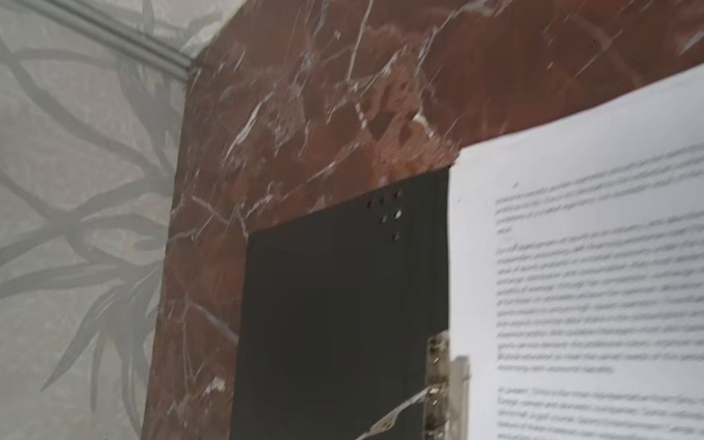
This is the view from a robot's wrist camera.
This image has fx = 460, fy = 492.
Prompt: Is the files at <699, 300> set back farther from the camera than the surface at <596, 128>? Write 1 for yes and 0 for no.
Response: 0

Prompt: How much further away from here is the surface at <437, 103> than the surface at <591, 237>? Use cm. A rough figure will do. Number only.
Response: 11

Prompt: How long would a straight line from the files at <699, 300> to the surface at <276, 41> be? Use cm. A rough figure will do. Number only.
Response: 50

